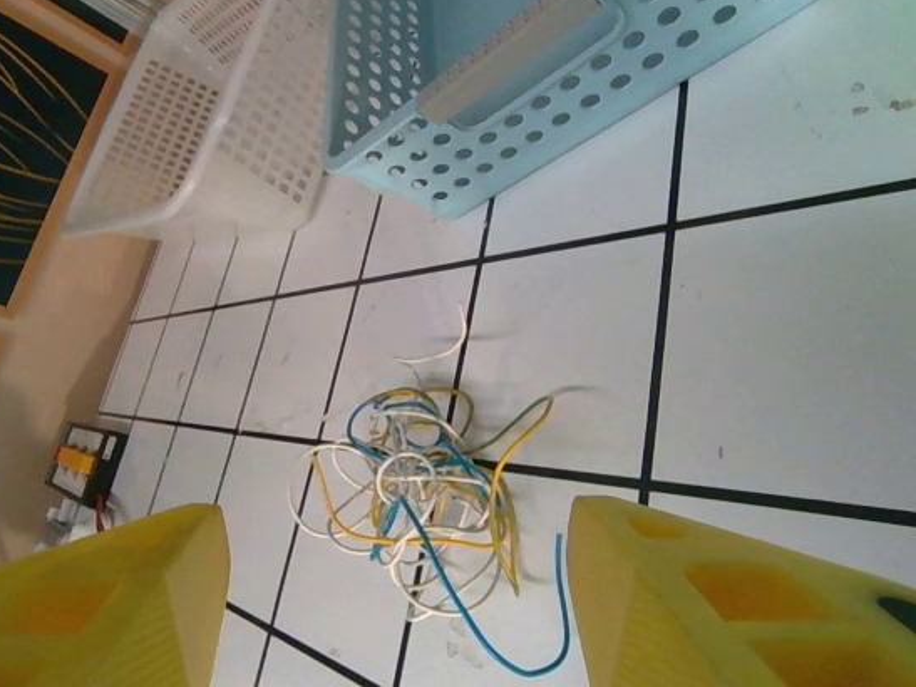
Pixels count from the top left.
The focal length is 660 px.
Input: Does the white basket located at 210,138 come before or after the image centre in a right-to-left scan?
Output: after
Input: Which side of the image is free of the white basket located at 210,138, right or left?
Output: right
